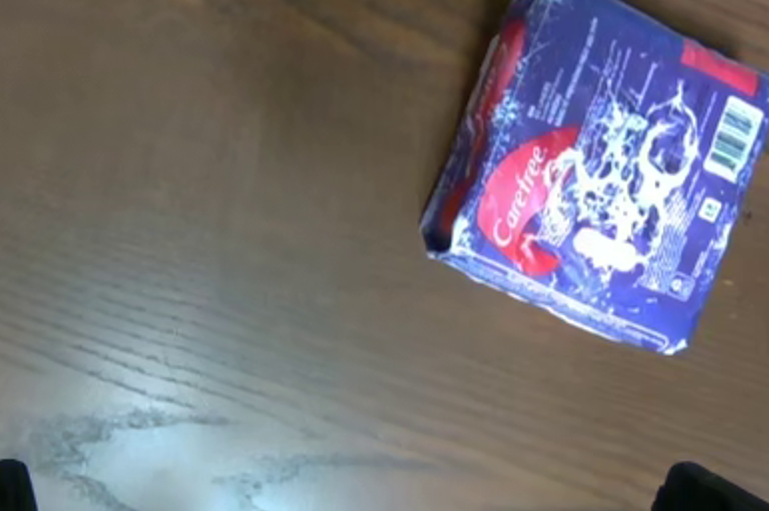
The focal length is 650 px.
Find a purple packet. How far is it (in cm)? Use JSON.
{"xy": [584, 206], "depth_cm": 26.1}
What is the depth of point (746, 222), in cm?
33.6
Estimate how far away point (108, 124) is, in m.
0.292
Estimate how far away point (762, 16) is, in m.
0.325
